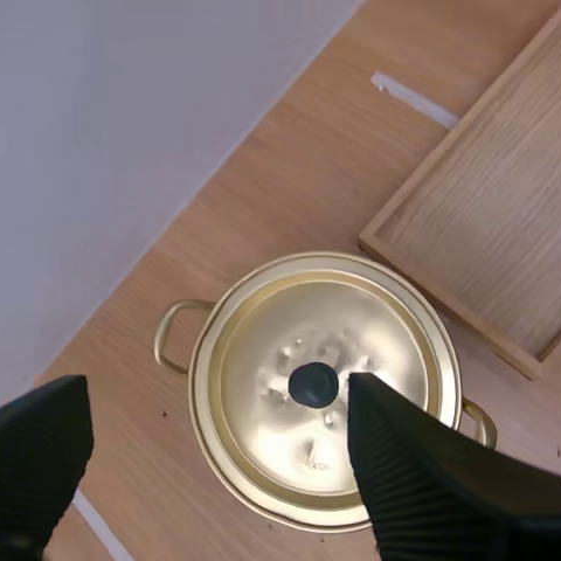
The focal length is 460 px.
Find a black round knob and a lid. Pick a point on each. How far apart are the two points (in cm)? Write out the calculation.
Black round knob: at (313, 382), depth ≈ 25.8 cm
Lid: at (313, 318), depth ≈ 29.4 cm
Difference across the image ≈ 3.3 cm
Depth difference = 29.4 − 25.8 = 3.6 cm
Distance = √(difference across the image² + depth difference²) = √(3.3² + 3.6²) = 4.9 cm
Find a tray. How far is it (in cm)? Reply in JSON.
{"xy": [508, 227], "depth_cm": 33.8}
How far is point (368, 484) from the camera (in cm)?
9.8
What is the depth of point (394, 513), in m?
0.08
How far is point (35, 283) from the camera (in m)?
0.34
